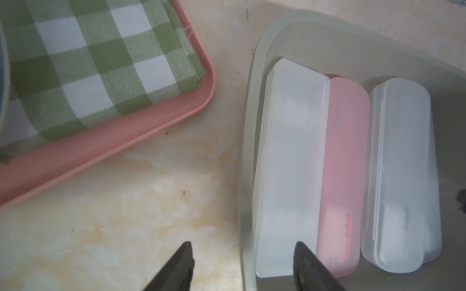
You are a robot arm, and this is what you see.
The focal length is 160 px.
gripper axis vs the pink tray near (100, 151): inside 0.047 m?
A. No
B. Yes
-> A
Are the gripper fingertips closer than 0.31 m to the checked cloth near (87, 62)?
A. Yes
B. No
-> A
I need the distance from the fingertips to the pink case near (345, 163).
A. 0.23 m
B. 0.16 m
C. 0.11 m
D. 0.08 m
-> B
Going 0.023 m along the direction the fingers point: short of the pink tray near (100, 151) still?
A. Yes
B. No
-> A
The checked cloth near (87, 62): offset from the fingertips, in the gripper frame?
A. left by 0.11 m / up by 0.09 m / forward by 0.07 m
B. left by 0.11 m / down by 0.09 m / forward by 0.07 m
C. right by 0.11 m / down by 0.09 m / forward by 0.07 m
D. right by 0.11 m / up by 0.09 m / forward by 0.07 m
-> A
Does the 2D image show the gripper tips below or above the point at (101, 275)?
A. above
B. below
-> A
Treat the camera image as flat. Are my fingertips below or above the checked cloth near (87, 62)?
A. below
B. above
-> A
